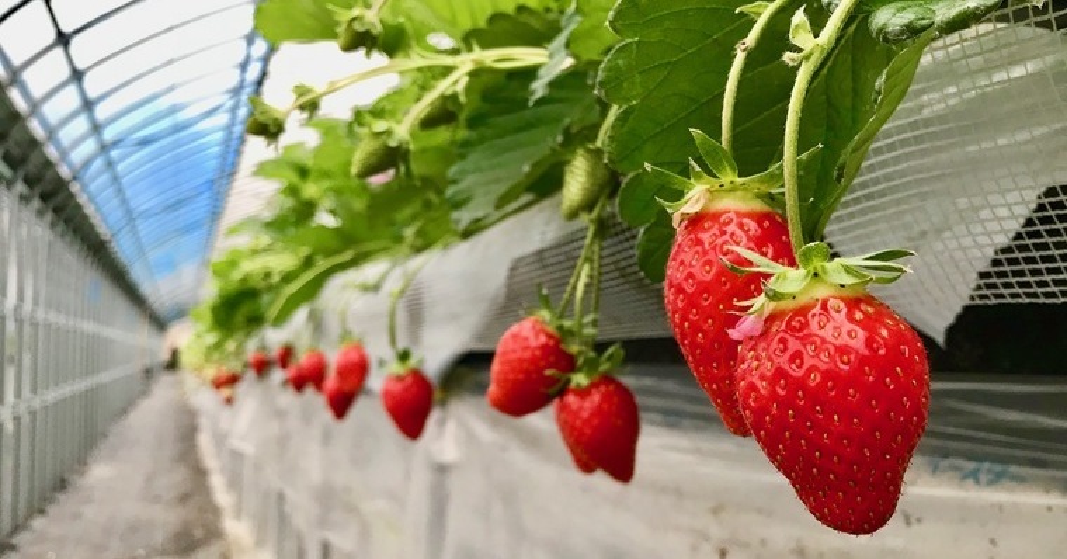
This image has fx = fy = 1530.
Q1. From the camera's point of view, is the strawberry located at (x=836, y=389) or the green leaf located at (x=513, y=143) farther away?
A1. The green leaf sits farther back.

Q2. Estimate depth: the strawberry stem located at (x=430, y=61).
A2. Looks like 48.5 cm.

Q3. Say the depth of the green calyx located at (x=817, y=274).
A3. The depth is 28.7 cm.

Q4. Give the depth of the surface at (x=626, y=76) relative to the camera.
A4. Roughly 33.2 cm.

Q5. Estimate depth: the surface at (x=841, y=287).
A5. Roughly 28.8 cm.

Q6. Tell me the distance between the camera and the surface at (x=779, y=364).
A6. I'd say 28.4 cm.

